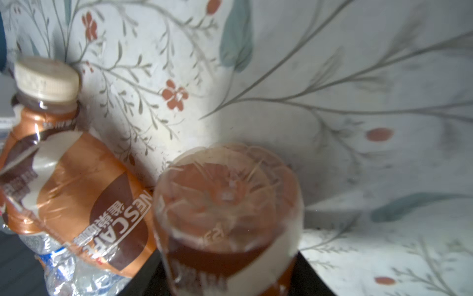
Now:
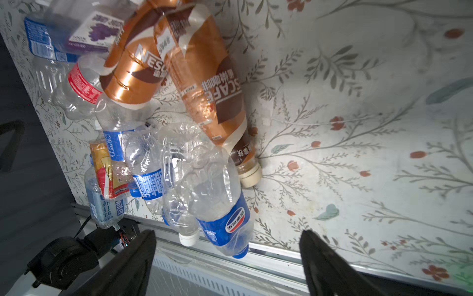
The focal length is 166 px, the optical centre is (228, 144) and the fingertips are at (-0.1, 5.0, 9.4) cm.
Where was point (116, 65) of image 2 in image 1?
[5, 205]
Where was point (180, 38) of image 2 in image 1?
[22, 201]
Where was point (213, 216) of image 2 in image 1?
out of view
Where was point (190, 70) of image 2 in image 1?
[54, 230]
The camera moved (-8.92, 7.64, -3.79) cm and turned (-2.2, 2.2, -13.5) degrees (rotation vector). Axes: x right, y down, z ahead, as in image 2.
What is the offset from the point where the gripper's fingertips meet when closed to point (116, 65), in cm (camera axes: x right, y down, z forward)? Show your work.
Match in image 1: (5, 205)
Lens distortion: small
Without the rotation = (5, 205) rotated by (2.2, -2.2, 13.5) degrees = (-20, 144)
Shift in x = -20 - 116 = -136 px
Pixels from centre = -20 - 228 = -248 px
Depth = (focal length * move right - pixels from centre * move ahead) / shift = (166 * (-8.92) - (-248) * (-3.79)) / (-136) = (-1480.72 - 939.92) / (-136) = -2420.64 / (-136) = 17.8 cm
Right of the camera: about -12.0 cm
Down from the camera: about -7.9 cm
Offset = (right, down, depth) - fingertips = (-12.0, -7.9, 17.8) - (-0.1, 5.0, 9.4) = (-11.9, -12.9, 8.4) cm
Between the fingers? no
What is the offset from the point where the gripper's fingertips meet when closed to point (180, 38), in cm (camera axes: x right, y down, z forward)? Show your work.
Match in image 1: (22, 201)
Lens distortion: small
Without the rotation = (22, 201) rotated by (2.2, -2.2, 13.5) degrees = (-1, 144)
Shift in x = -1 - 180 = -181 px
Pixels from centre = -1 - 228 = -229 px
Depth = (focal length * move right - pixels from centre * move ahead) / shift = (166 * (-8.92) - (-229) * (-3.79)) / (-181) = (-1480.72 - 867.91) / (-181) = -2348.63 / (-181) = 13.0 cm
Right of the camera: about -3.8 cm
Down from the camera: about -7.8 cm
Offset = (right, down, depth) - fingertips = (-3.8, -7.8, 13.0) - (-0.1, 5.0, 9.4) = (-3.7, -12.8, 3.6) cm
Between the fingers? no
